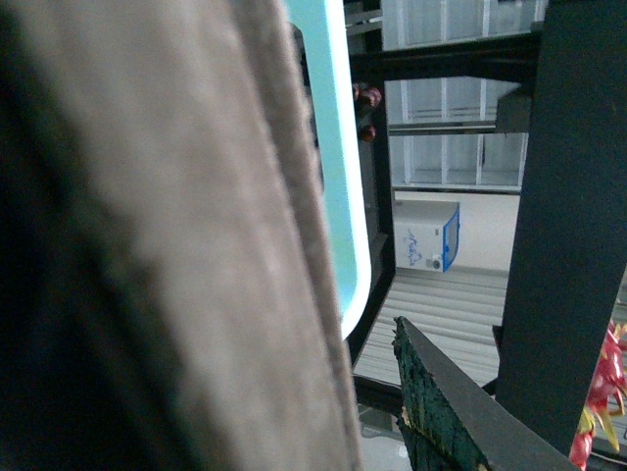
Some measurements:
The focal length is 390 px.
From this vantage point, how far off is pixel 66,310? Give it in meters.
Approximately 0.060 meters.

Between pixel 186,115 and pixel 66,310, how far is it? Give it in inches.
Estimated: 1.5 inches.

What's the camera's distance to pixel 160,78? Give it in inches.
It's 2.5 inches away.

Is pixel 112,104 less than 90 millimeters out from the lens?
yes

